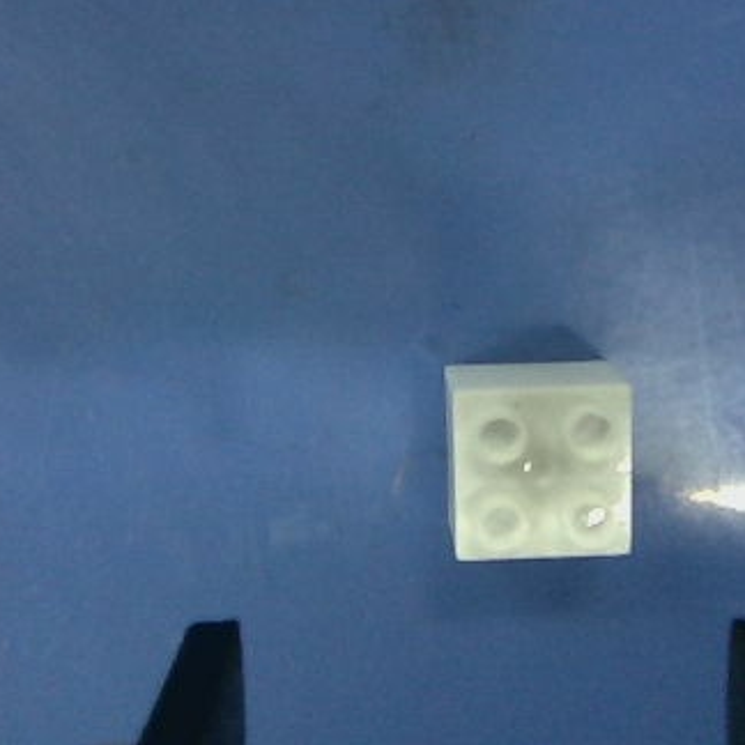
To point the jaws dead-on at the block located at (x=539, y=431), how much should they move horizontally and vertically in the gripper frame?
10 millimeters right, then 26 millimeters up
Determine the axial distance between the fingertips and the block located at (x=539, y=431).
approximately 31 millimeters
